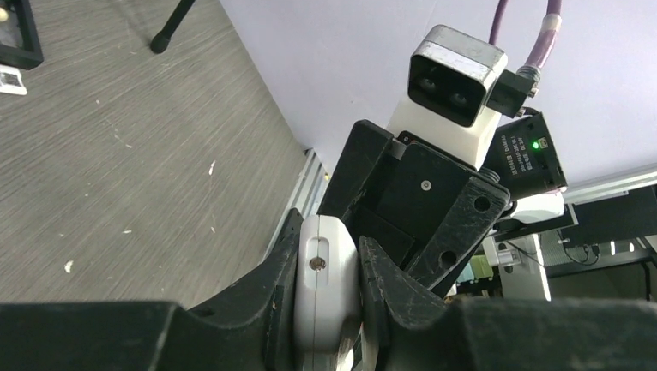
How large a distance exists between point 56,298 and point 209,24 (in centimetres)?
48.3

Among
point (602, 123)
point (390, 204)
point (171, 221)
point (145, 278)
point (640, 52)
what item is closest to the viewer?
point (390, 204)

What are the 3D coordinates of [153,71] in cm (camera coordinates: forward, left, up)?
(46.8, 22.0, 14.3)

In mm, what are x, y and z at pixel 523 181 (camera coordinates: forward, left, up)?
(249, -133, 3)

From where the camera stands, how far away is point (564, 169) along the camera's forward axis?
0.779m

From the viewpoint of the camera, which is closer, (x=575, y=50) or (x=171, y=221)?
(x=171, y=221)

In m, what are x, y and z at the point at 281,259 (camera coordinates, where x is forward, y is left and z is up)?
(0.109, 0.014, -0.022)

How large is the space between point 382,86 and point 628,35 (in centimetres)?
42.8

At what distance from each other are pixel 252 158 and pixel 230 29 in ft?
0.818

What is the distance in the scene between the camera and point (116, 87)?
0.409m

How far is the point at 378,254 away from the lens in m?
0.114

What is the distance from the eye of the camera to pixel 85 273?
321 mm

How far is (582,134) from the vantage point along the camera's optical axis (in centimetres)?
73.0

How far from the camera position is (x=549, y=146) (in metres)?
0.241

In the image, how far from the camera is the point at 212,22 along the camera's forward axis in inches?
24.70

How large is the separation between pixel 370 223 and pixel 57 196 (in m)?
0.279

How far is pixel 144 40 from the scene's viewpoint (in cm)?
46.9

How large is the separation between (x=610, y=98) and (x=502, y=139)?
609mm

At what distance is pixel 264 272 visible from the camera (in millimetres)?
98

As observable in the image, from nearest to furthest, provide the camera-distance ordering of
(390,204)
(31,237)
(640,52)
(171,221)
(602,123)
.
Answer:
(390,204) < (31,237) < (171,221) < (640,52) < (602,123)

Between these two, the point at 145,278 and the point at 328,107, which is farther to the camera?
the point at 328,107

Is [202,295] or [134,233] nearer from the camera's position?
[134,233]

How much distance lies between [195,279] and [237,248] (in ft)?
0.300
